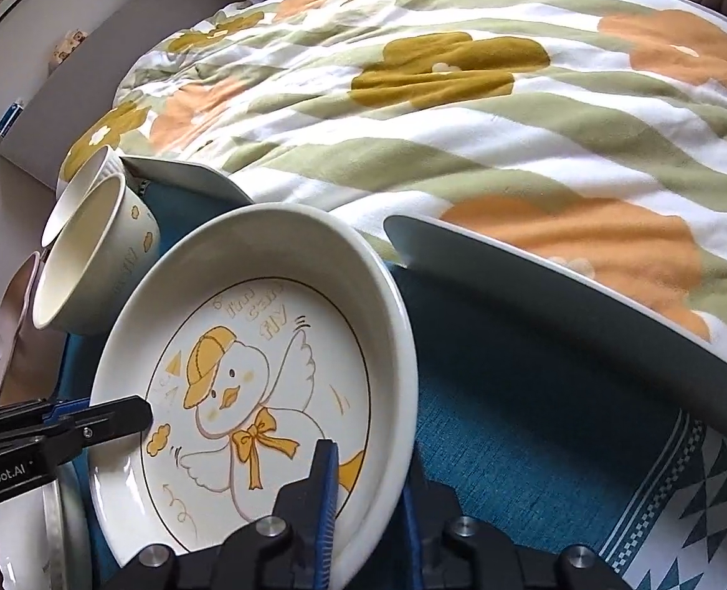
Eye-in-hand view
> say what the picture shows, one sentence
A black gripper is at a cream dish with a cartoon duck on it, with cups and flowery striped bedding behind.
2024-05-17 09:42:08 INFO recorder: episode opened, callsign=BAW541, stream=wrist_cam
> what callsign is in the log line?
The callsign is BAW541.
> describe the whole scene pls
A cream dish printed with a duck in a cap and bow is tilted up between black gripper fingers over a dark teal cloth. Pale cups sit to its left, and a grey-white panel stands to its right. Behind is bedding with green and white stripes and large orange and mustard flowers.
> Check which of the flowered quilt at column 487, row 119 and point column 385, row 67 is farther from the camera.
Point column 385, row 67 is more distant.
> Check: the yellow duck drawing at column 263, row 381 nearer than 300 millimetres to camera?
Yes.
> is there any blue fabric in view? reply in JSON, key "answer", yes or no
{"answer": "yes"}
